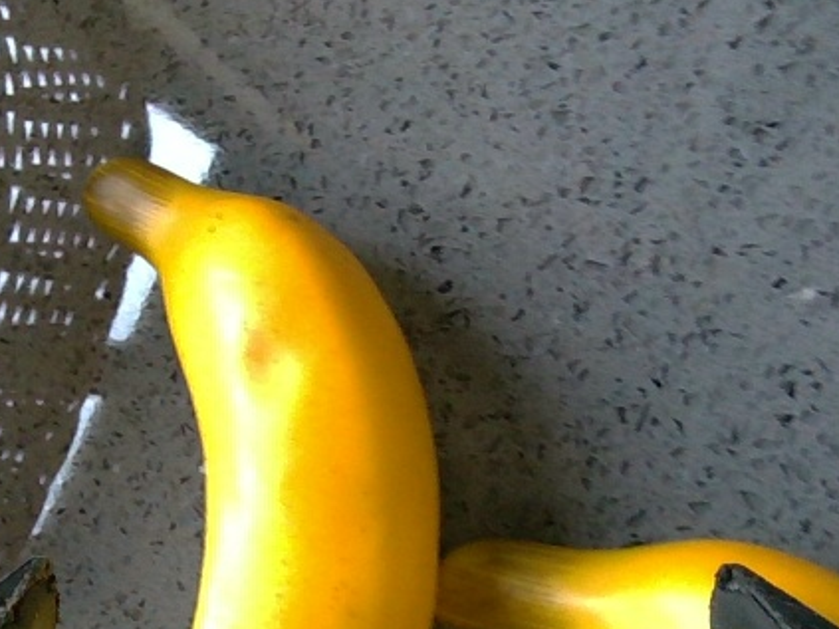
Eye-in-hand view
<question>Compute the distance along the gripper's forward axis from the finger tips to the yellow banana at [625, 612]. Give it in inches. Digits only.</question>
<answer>0.5</answer>
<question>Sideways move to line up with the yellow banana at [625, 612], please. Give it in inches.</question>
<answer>right 1.5</answer>
